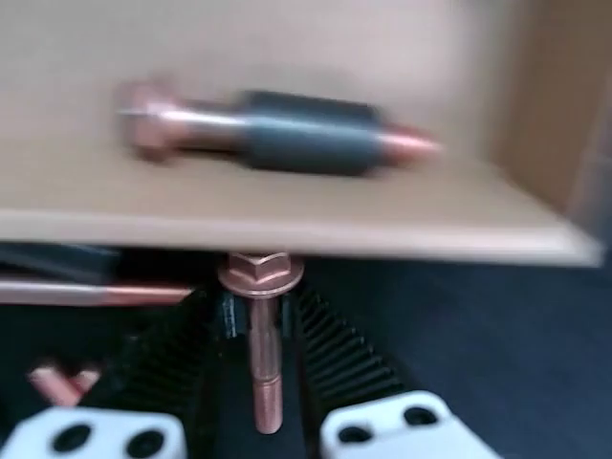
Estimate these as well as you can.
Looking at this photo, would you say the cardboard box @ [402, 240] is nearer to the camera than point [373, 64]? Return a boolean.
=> true
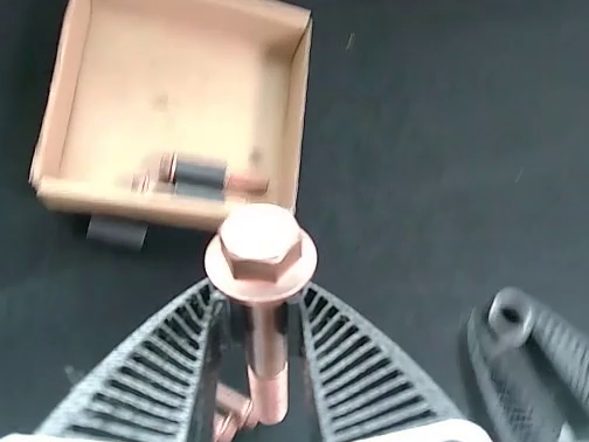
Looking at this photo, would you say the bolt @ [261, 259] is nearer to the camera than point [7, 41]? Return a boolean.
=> true
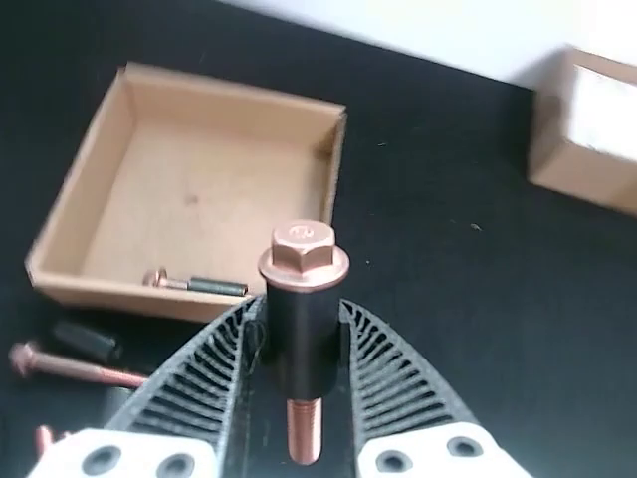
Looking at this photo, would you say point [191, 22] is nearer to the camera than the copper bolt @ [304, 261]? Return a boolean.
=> false
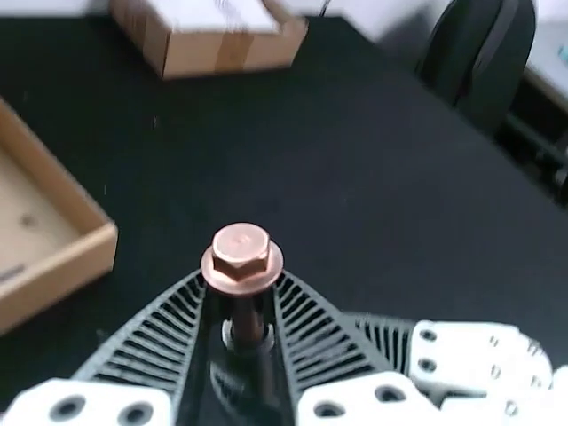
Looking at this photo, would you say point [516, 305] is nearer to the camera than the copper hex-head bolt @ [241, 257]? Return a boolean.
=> false
